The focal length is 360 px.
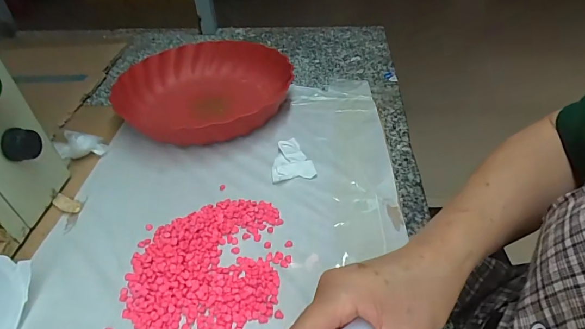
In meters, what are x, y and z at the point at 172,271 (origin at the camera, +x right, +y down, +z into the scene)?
(-0.105, 0.093, 0.315)

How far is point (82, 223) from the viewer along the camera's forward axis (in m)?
0.38

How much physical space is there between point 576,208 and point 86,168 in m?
0.49

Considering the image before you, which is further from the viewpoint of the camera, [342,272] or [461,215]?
[461,215]

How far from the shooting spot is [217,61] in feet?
1.95

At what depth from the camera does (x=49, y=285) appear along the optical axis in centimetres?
32.6

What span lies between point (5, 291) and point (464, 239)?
1.194ft

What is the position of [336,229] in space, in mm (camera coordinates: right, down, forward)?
(43, 64, 357)

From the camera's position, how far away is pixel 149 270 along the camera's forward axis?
318 mm

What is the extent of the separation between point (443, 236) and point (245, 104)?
0.42 metres

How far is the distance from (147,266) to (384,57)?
0.54 meters

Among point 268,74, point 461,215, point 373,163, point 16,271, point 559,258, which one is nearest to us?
point 559,258

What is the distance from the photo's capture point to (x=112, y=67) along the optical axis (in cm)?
68.1

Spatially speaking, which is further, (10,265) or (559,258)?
(10,265)

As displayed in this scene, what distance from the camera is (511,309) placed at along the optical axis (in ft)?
1.13

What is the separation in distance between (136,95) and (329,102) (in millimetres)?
289

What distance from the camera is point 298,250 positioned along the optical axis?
0.34 meters

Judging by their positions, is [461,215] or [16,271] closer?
[461,215]

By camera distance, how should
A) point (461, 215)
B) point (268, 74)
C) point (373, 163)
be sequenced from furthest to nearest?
point (268, 74) → point (373, 163) → point (461, 215)

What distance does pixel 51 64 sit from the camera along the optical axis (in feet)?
2.29

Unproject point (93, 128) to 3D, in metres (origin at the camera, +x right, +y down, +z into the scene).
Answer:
(-0.303, -0.054, 0.550)

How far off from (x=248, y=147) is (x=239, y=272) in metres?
0.18

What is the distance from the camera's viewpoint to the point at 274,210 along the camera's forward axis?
37.2 centimetres
